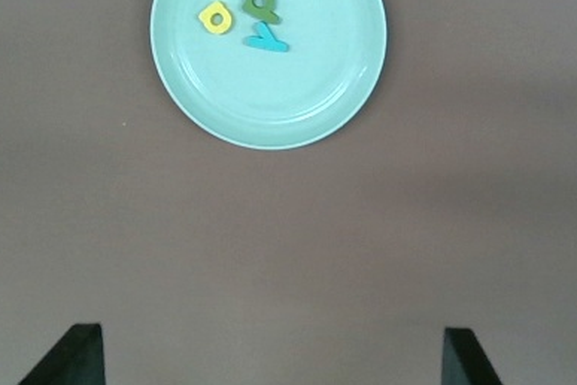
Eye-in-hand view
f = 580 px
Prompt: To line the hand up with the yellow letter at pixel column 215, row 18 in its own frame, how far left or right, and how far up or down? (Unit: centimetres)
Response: left 7.4 and up 11.7

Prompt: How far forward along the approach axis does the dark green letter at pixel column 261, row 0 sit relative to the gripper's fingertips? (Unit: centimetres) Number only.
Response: 34.9

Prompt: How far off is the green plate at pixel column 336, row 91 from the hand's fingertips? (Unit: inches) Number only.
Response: 14.3

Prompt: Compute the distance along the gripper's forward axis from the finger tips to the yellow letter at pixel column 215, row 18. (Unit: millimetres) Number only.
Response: 352

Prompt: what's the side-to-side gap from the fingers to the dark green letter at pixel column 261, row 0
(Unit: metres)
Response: left 0.033

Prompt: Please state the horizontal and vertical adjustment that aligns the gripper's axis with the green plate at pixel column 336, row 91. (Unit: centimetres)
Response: right 3.1 and up 5.3

